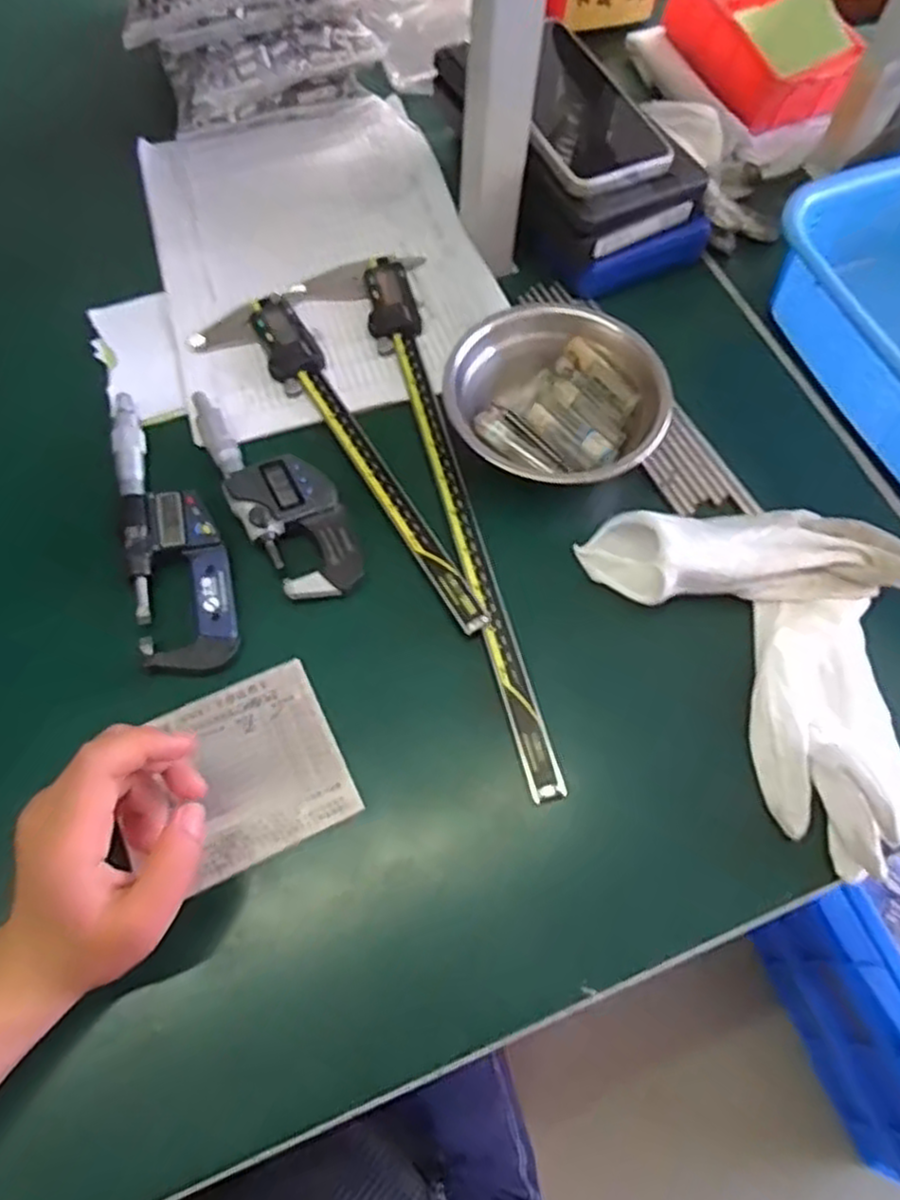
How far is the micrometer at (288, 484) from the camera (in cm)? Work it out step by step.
Edge pixels: (199, 391), (332, 598)
Physical span: about 14.6 cm
Span in the image = sqrt((332 - 199)^2 + (598 - 391)^2) = 246 px
Focal length: about 760 px
Depth = focal length * physical span / span in the image = 760 * 14.6 / 246 = 45.1 cm
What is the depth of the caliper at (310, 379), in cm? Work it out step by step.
Edge pixels: (233, 313), (488, 620)
Physical span: about 24.5 cm
Span in the image = sqrt((488 - 233)^2 + (620 - 313)^2) = 399 px
Depth = focal length * physical span / span in the image = 760 * 24.5 / 399 = 46.7 cm
